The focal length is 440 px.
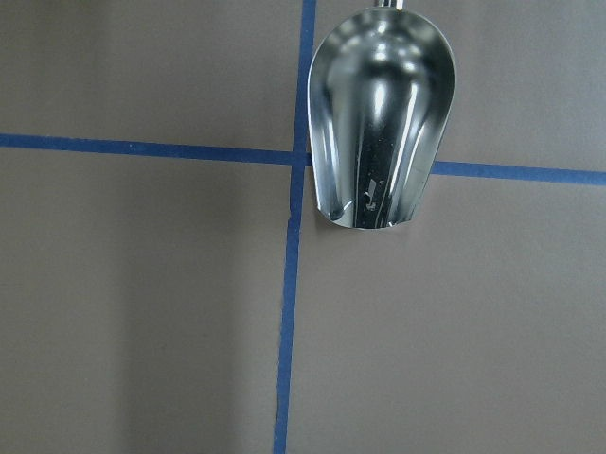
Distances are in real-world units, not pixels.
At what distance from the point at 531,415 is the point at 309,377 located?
17.4cm

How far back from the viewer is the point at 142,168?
32.9 cm

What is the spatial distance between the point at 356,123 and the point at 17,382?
0.322 metres

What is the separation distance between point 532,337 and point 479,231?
0.092 m

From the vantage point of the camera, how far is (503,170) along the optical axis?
12.95 inches

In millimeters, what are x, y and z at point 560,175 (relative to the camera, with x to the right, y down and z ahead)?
(193, -38, 329)

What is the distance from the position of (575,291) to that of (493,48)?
0.636 ft

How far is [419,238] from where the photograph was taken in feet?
1.087

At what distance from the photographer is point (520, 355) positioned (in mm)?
335

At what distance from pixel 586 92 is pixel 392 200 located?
17.2 cm

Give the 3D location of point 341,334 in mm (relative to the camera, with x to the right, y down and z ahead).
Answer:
(28, 83, 334)

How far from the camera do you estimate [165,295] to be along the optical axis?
33.3 centimetres

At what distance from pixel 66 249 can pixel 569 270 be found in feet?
1.253

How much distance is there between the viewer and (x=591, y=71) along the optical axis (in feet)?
1.068

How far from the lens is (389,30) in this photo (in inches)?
11.02

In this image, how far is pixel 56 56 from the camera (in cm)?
32.5

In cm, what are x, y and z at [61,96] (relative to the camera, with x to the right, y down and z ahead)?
(-18.2, -9.7, 32.7)

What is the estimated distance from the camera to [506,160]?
0.328 metres
